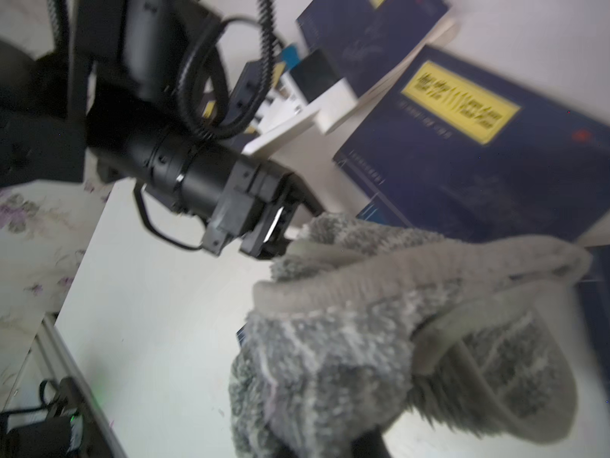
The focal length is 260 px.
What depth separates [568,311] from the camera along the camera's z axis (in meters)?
0.142

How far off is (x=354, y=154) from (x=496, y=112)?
11.6 centimetres

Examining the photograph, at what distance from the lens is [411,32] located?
0.798 feet

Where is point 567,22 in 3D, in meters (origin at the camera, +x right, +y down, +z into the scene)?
(0.198, -0.146, 0.177)

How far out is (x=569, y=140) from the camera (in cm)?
15.3

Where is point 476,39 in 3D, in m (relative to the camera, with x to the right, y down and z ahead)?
(0.150, -0.154, 0.211)

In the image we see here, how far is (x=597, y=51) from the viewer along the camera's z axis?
163mm

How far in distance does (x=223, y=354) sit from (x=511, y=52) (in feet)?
1.221

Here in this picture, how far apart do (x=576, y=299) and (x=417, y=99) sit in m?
0.180

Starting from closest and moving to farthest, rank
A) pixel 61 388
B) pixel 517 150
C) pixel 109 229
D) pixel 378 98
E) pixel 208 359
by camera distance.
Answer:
pixel 517 150
pixel 378 98
pixel 208 359
pixel 61 388
pixel 109 229

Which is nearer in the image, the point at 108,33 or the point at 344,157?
the point at 108,33

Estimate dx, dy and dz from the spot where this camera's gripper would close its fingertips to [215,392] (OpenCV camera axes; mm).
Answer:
(-101, 108, 182)

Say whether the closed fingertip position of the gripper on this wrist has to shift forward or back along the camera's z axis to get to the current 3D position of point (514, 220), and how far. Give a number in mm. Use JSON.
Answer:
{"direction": "forward", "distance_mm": 68}

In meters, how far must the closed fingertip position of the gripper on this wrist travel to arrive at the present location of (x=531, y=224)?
0.163

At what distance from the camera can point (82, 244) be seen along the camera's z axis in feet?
2.011

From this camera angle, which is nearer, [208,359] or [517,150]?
[517,150]

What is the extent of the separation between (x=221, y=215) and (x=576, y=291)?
0.734ft

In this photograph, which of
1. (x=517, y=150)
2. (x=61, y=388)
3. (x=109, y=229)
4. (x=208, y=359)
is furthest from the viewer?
(x=109, y=229)

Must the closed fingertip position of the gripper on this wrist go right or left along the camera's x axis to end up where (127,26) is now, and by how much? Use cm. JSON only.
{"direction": "left", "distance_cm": 9.9}

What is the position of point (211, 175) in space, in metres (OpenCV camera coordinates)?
(-0.062, -0.033, 0.176)

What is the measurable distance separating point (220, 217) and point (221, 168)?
3.2cm

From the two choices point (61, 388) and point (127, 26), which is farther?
point (61, 388)

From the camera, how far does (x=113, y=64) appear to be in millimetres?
147

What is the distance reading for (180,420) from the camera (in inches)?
11.58

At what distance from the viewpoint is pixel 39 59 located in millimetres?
144

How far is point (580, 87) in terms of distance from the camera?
0.536 ft

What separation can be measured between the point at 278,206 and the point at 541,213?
0.570ft
